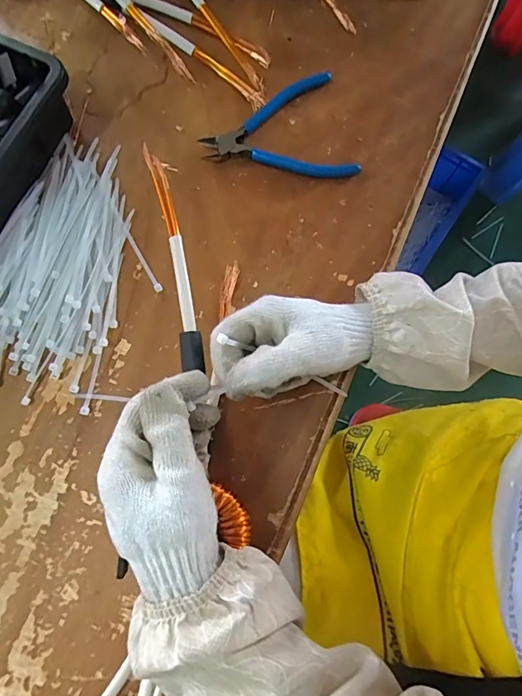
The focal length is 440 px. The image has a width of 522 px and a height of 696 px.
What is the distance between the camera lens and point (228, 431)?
0.368m

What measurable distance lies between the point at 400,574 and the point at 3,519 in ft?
1.162

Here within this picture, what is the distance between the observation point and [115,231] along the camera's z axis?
404mm

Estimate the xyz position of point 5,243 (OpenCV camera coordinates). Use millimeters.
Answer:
(-226, -92, 387)

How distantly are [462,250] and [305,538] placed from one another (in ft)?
3.347

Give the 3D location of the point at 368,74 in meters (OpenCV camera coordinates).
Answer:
(0.109, -0.277, 0.443)

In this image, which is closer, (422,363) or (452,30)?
(422,363)

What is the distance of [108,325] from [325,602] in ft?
1.063

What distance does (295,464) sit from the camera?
0.365 metres

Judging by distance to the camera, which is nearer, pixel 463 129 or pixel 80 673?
pixel 80 673

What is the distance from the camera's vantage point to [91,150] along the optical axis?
1.382 ft

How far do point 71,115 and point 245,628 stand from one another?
18.27 inches

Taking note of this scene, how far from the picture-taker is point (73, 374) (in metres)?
0.379

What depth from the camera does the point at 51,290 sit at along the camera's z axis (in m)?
0.388

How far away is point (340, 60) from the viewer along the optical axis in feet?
1.464

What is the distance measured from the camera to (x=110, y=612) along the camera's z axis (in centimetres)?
33.8

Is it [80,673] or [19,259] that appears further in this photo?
[19,259]

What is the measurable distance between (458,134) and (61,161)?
1312mm

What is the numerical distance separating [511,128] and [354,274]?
1293 mm

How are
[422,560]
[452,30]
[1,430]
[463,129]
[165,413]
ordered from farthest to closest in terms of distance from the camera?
[463,129] > [452,30] > [422,560] > [1,430] > [165,413]

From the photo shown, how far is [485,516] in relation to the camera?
41.5 cm

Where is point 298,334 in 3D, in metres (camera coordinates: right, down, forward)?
(0.026, -0.010, 0.307)

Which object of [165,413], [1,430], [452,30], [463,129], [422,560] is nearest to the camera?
[165,413]
